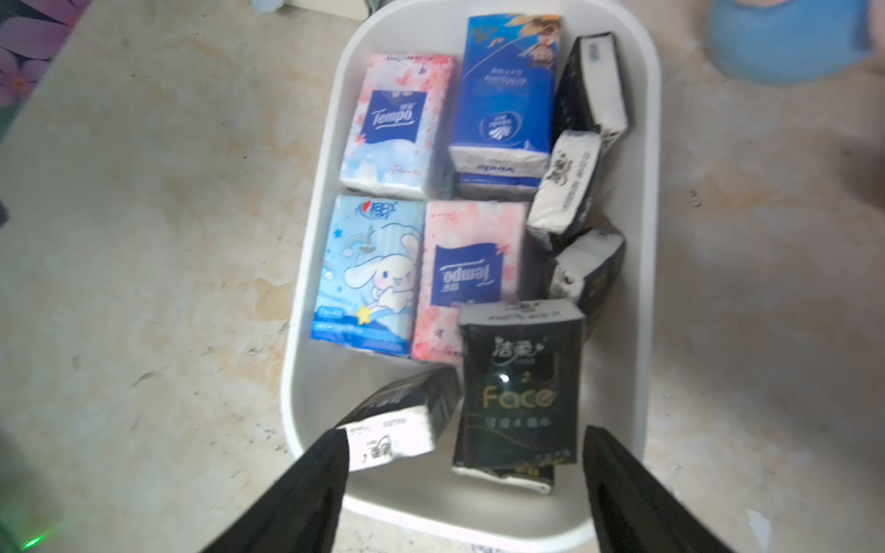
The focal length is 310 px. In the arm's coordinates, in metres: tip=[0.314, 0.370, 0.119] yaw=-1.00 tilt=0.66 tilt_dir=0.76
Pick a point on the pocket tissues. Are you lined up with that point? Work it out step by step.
Pocket tissues: pixel (474, 268)
Spot straight below the gripper: (462, 427)
Gap right in the picture ~ 0.004 m
Gap up in the picture ~ 0.059 m
Picture right, in the arm's axes = (cos(yaw), sin(yaw)) = (cos(-1.00), sin(-1.00)) = (0.540, -0.841)
Picture up, in the arm's axes = (-sin(yaw), cos(yaw)) = (0.841, 0.540)
Move = gap right * picture right + gap up * picture up = 0.004 * (0.540, -0.841) + 0.059 * (0.841, 0.540) = (0.052, 0.028) m
Target = tip + move = (0.314, 0.370) + (0.052, 0.028) = (0.366, 0.398) m
Length of the move = sqrt(0.052**2 + 0.028**2) = 0.059 m
Lined up (within 0.02 m)? 0.059 >= 0.02, so no
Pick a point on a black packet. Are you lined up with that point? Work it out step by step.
Black packet: pixel (519, 387)
Spot straight below the gripper: (462, 427)
Gap right in the picture ~ 0.021 m
Gap up in the picture ~ 0.014 m
Picture right, in the arm's axes = (cos(yaw), sin(yaw)) = (cos(-1.00), sin(-1.00)) = (0.540, -0.841)
Picture up, in the arm's axes = (-sin(yaw), cos(yaw)) = (0.841, 0.540)
Move = gap right * picture right + gap up * picture up = 0.021 * (0.540, -0.841) + 0.014 * (0.841, 0.540) = (0.023, -0.010) m
Target = tip + move = (0.314, 0.370) + (0.023, -0.010) = (0.337, 0.360) m
Length of the move = sqrt(0.023**2 + (-0.010)**2) = 0.025 m
Lined up (within 0.02 m)? 0.025 >= 0.02, so no
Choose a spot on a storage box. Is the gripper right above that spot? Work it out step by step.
Storage box: pixel (648, 191)
Spot straight below the gripper: (462, 427)
Gap right in the picture ~ 0.078 m
Gap up in the picture ~ 0.089 m
Picture right, in the arm's axes = (cos(yaw), sin(yaw)) = (cos(-1.00), sin(-1.00)) = (0.540, -0.841)
Picture up, in the arm's axes = (-sin(yaw), cos(yaw)) = (0.841, 0.540)
Move = gap right * picture right + gap up * picture up = 0.078 * (0.540, -0.841) + 0.089 * (0.841, 0.540) = (0.117, -0.018) m
Target = tip + move = (0.314, 0.370) + (0.117, -0.018) = (0.431, 0.352) m
Length of the move = sqrt(0.117**2 + (-0.018)**2) = 0.118 m
Lined up (within 0.02 m)? 0.118 >= 0.02, so no
